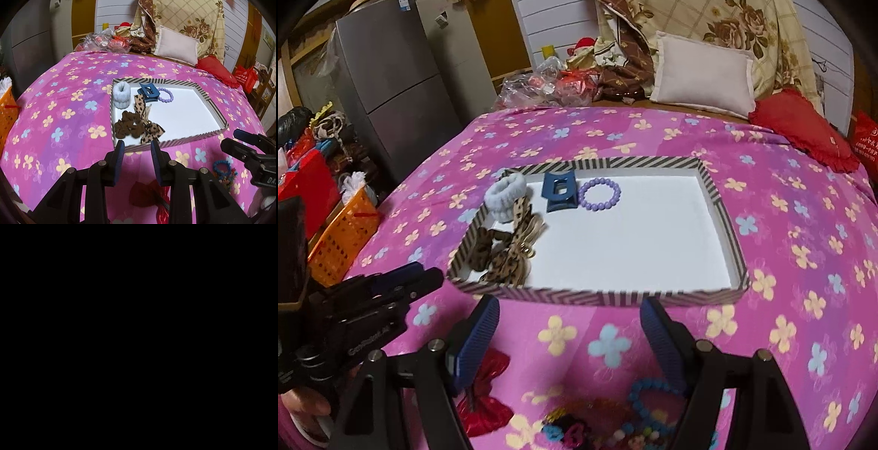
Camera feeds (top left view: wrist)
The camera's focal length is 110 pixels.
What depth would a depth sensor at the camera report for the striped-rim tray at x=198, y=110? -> approximately 31.5 cm
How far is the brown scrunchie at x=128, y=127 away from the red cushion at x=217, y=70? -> approximately 83.9 cm
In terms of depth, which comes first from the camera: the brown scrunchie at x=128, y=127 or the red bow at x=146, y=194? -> the red bow
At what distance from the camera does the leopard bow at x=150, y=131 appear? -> approximately 20.0 cm
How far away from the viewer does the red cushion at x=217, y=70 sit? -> approximately 60.1 cm
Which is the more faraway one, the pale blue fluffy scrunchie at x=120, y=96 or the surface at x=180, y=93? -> the surface at x=180, y=93
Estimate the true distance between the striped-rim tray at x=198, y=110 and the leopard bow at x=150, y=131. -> approximately 21.7 cm
